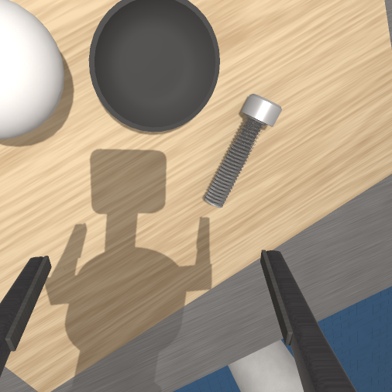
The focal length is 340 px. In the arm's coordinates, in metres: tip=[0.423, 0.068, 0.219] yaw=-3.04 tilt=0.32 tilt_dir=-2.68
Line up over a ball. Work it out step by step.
Ball: pixel (4, 68)
Going straight down, the gripper lands at: (109, 146)
Error right in the image: about -0.043 m
Error up in the image: about 0.059 m
Image right, in the arm's axes = (cos(yaw), sin(yaw)) = (cos(-3.04), sin(-3.04)) = (-0.995, -0.101)
Image up, in the arm's axes = (-sin(yaw), cos(yaw)) = (0.101, -0.995)
Move = error right * image right + error up * image up = -0.043 * (-0.995, -0.101) + 0.059 * (0.101, -0.995) = (0.049, -0.054) m
Goal = tip + move = (0.423, 0.068) + (0.049, -0.054) = (0.472, 0.014) m
Length of the move = sqrt(0.049^2 + (-0.054)^2) = 0.073 m
Already lined up (within 0.02 m)? 0.073 >= 0.02, so no
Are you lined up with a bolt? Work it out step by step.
Bolt: pixel (238, 155)
Going straight down, the gripper lands at: (109, 146)
Error right in the image: about 0.088 m
Error up in the image: about -0.014 m
Image right, in the arm's axes = (cos(yaw), sin(yaw)) = (cos(-3.04), sin(-3.04)) = (-0.995, -0.101)
Image up, in the arm's axes = (-sin(yaw), cos(yaw)) = (0.101, -0.995)
Move = error right * image right + error up * image up = 0.088 * (-0.995, -0.101) + (-0.014) * (0.101, -0.995) = (-0.089, 0.005) m
Goal = tip + move = (0.423, 0.068) + (-0.089, 0.005) = (0.334, 0.073) m
Length of the move = sqrt((-0.089)^2 + 0.005^2) = 0.089 m
Lined up (within 0.02 m)? 0.089 >= 0.02, so no
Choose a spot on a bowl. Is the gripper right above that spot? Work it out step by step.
Bowl: pixel (154, 60)
Going straight down, the gripper lands at: (109, 146)
Error right in the image: about 0.035 m
Error up in the image: about 0.053 m
Image right, in the arm's axes = (cos(yaw), sin(yaw)) = (cos(-3.04), sin(-3.04)) = (-0.995, -0.101)
Image up, in the arm's axes = (-sin(yaw), cos(yaw)) = (0.101, -0.995)
Move = error right * image right + error up * image up = 0.035 * (-0.995, -0.101) + 0.053 * (0.101, -0.995) = (-0.029, -0.056) m
Goal = tip + move = (0.423, 0.068) + (-0.029, -0.056) = (0.394, 0.012) m
Length of the move = sqrt((-0.029)^2 + (-0.056)^2) = 0.063 m
Lined up (within 0.02 m)? 0.063 >= 0.02, so no
